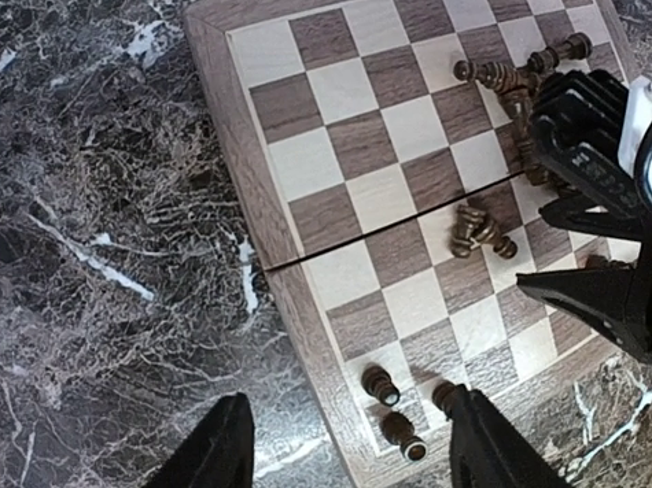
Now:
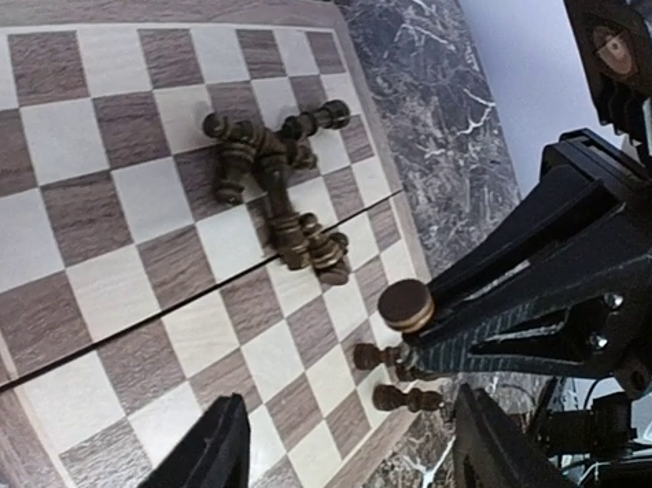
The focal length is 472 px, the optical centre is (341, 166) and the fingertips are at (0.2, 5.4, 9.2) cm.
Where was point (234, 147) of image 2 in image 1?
[480, 85]
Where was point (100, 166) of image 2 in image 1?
[372, 107]
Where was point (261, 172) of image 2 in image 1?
[506, 103]
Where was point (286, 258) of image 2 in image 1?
[529, 174]
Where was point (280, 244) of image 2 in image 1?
[525, 162]
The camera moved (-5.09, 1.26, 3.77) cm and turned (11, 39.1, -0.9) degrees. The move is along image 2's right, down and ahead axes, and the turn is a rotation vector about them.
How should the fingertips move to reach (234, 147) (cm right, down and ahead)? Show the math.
Match in image 1: (480, 85)
Lens distortion: too large to triangulate
Estimated depth ~ 20.8 cm
Right of the camera = (x - centre x) * depth / focal length = (234 - 341) * 20.8 / 472 = -4.7 cm
Down from the camera = (y - centre y) * depth / focal length = (147 - 166) * 20.8 / 472 = -0.8 cm
Offset = (right, down, depth) - fingertips = (-4.7, -0.8, 20.8) - (0.2, 5.4, 9.2) = (-4.9, -6.2, 11.6) cm
Between the fingers? no
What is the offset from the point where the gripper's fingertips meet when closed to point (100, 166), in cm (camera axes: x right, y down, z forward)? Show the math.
Match in image 1: (372, 107)
Lens distortion: too large to triangulate
Estimated depth ~ 16.3 cm
Right of the camera ~ -9.1 cm
Down from the camera ~ 0.0 cm
Offset = (right, down, depth) - fingertips = (-9.1, 0.0, 16.3) - (0.2, 5.4, 9.2) = (-9.3, -5.4, 7.1) cm
Between the fingers? no
